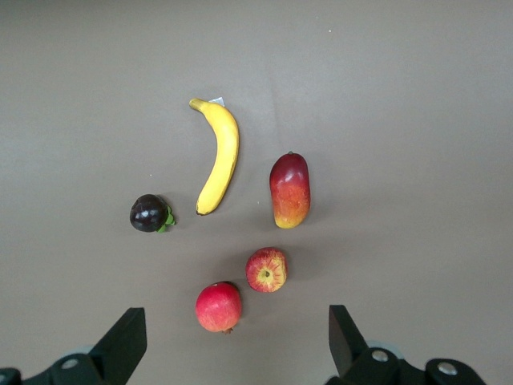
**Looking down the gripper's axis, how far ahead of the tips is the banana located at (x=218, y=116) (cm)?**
33.9

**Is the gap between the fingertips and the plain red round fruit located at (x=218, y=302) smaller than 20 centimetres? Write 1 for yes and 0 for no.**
0

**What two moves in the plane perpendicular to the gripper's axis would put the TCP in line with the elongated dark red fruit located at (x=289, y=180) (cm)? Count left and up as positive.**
-5.6, 5.9

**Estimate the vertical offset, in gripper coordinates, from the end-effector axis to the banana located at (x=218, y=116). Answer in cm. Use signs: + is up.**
15.8

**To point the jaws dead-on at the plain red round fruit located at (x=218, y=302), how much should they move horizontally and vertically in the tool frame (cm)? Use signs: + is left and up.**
5.6, -14.1

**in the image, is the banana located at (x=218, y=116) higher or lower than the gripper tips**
higher

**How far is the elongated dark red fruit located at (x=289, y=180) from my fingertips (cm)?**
32.3

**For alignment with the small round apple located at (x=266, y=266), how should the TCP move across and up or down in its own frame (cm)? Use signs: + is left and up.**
-2.2, -7.8

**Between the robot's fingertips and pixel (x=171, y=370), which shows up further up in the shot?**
the robot's fingertips

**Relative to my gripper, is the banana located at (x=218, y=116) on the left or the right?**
left

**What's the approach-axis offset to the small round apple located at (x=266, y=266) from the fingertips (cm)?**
32.2

